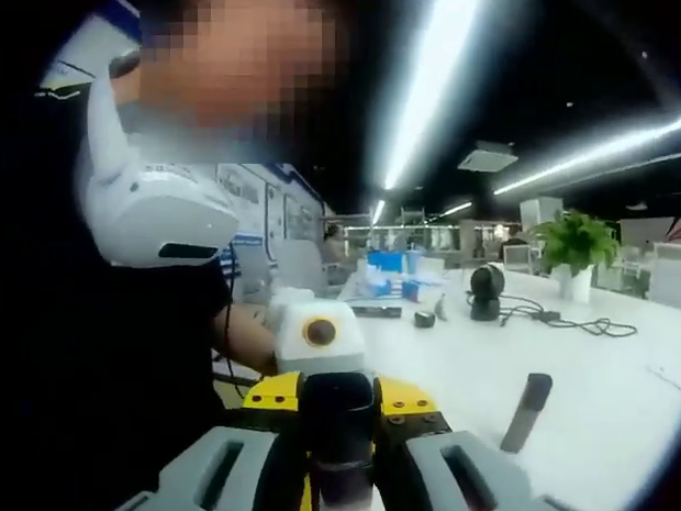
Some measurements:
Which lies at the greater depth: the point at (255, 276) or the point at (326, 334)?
the point at (255, 276)
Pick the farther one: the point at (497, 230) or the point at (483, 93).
the point at (497, 230)
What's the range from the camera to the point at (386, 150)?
3.34 m
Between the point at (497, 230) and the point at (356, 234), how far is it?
3.16 m
